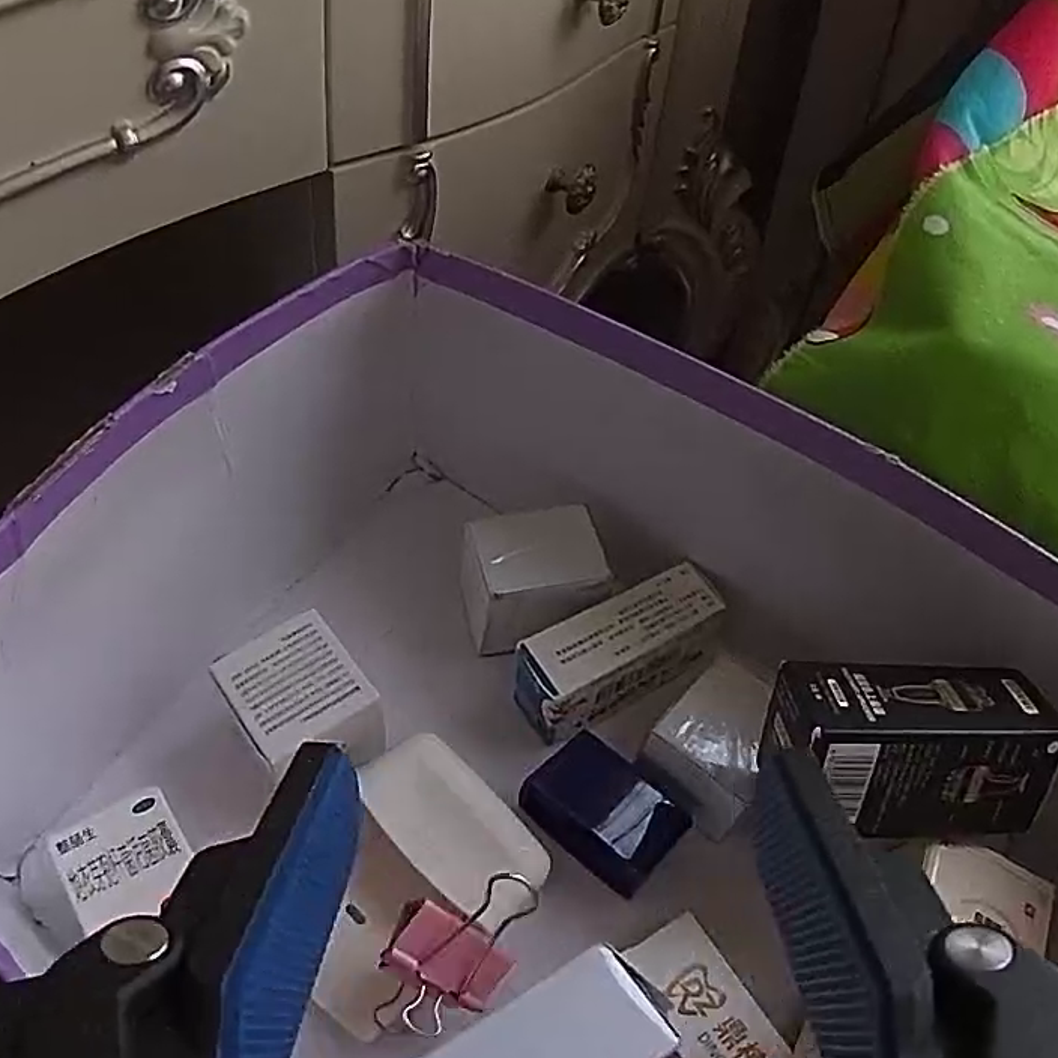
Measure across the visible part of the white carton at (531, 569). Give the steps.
True size ≈ 4.1 cm
Endpoints: (518, 512), (546, 628)
Size in pixels = √((546 − 518)² + (628 − 512)²) = 119 px
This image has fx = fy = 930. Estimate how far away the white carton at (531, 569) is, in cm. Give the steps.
Distance = focal length × true size ÷ size in pixels = 930 × 4.1 ÷ 119 = 32.0 cm
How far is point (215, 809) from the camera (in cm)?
28.2
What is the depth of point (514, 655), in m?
0.33
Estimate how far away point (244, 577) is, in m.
0.31
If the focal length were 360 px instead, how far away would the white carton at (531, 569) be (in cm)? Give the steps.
Distance = focal length × true size ÷ size in pixels = 360 × 4.1 ÷ 119 = 12.4 cm
